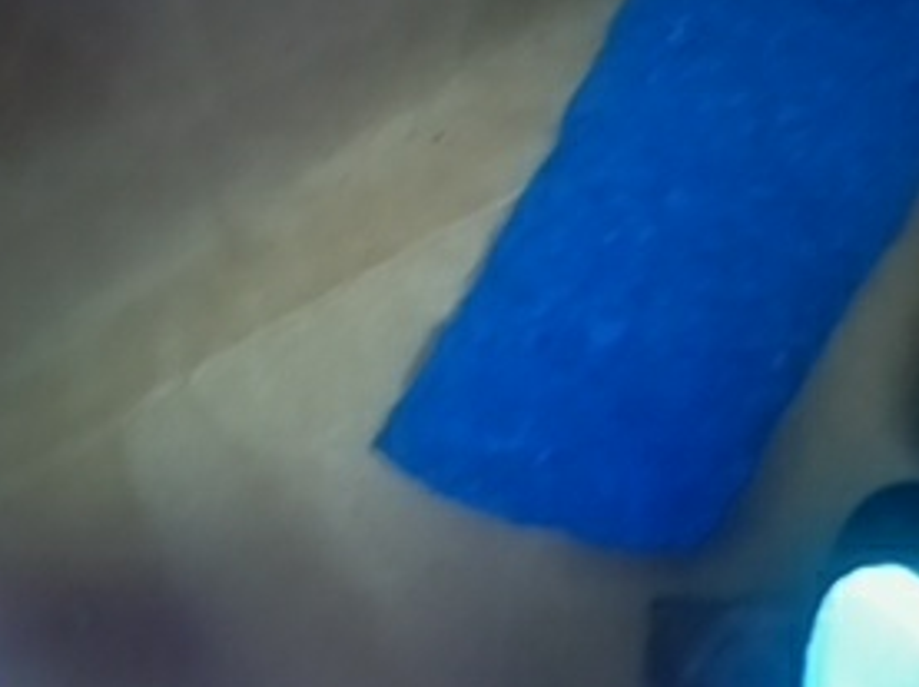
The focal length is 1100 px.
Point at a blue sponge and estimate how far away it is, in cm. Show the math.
Pixel: (807, 34)
Opposite edges: (592, 75), (891, 241)
Size in pixels = sqrt((891 - 592)**2 + (241 - 75)**2) = 342 px
True size ~ 2.6 cm
Distance from the camera = focal length * true size / size in pixels = 1100 * 2.6 / 342 = 8.4 cm
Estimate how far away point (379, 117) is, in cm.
10.7
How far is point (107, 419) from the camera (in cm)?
10.5
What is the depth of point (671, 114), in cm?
8.6
